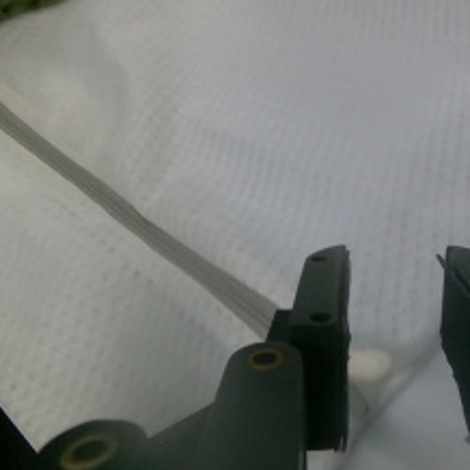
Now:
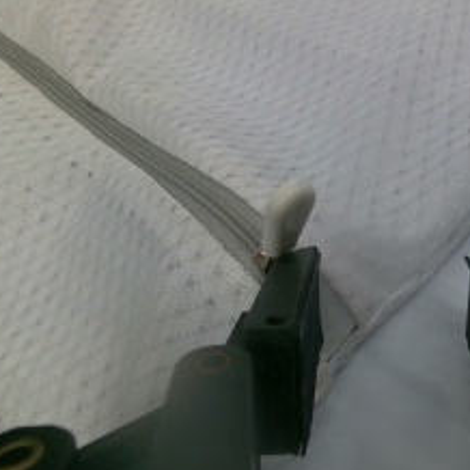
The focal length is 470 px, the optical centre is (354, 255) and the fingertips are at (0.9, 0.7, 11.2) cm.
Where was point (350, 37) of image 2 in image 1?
[355, 170]
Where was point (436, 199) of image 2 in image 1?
[425, 306]
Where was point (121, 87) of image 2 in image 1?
[173, 209]
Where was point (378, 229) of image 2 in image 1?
[382, 333]
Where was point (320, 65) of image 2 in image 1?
[331, 193]
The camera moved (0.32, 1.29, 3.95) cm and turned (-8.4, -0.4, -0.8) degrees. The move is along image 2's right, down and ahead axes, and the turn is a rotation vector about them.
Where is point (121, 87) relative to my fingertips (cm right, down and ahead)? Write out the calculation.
Same point in image 1: (173, 209)
Lens distortion: small
With the camera's turn undone = (173, 209) rotated by (8.4, 0.4, 0.8) degrees = (173, 136)
Parallax in x = 173 - 121 = 52 px
Pixels from centre = 173 - 354 = -181 px
Depth = (focal length × move right - pixels from centre × move ahead) / parallax = (470 × 0.32 - (-181) × 3.95) / 52 = (150.4 - (-714.95)) / 52 = 865.35 / 52 = 16.6 cm
Right of the camera = (x - centre x) × depth / focal length = (121 - 354) × 16.6 / 470 = -8.2 cm
Down from the camera = (y - centre y) × depth / focal length = (87 - 255) × 16.6 / 470 = -5.9 cm
From the fingertips = (right, down, depth) - fingertips = (-8.2, -5.9, 16.6) - (0.9, 0.7, 11.2) = (-9.1, -6.6, 5.4) cm
Would closing now pinch that exact spot? no
